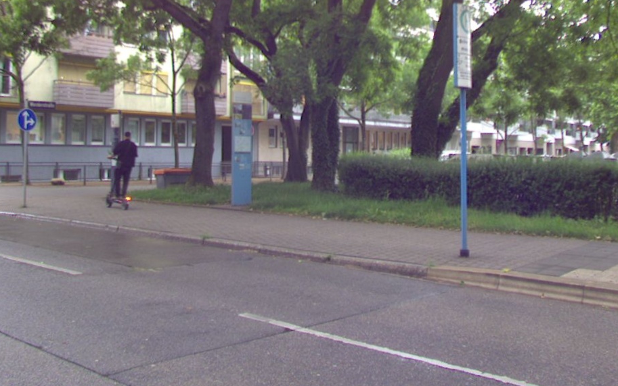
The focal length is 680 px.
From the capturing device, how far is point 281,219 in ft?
47.6

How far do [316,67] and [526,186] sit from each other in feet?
22.4

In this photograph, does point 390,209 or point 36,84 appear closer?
point 390,209

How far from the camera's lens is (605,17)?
85.4 feet

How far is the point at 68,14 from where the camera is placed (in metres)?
23.5

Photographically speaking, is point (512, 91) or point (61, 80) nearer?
point (512, 91)

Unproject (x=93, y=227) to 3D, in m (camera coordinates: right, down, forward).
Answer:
(-4.45, 0.69, 14.14)

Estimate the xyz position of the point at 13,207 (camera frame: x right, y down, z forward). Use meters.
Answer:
(-8.22, 0.38, 18.98)

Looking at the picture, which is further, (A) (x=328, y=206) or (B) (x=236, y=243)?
(A) (x=328, y=206)

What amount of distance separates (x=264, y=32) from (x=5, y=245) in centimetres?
1514

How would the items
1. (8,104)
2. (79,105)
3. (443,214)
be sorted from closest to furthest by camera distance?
(443,214)
(8,104)
(79,105)

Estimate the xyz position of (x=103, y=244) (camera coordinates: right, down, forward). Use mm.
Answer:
(-3431, 819, 11455)

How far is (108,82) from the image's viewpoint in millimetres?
33493

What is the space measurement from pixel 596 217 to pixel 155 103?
33.5 meters

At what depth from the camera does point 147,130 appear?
160 feet

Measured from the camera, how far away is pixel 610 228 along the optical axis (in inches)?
472

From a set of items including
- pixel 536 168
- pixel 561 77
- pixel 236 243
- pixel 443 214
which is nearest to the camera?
pixel 236 243

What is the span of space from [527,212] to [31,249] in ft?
32.1

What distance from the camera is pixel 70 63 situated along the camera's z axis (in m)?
38.0

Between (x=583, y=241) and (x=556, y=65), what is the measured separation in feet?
35.6

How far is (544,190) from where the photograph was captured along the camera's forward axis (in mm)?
14111

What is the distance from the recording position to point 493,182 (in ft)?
51.3

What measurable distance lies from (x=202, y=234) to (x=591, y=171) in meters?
7.83
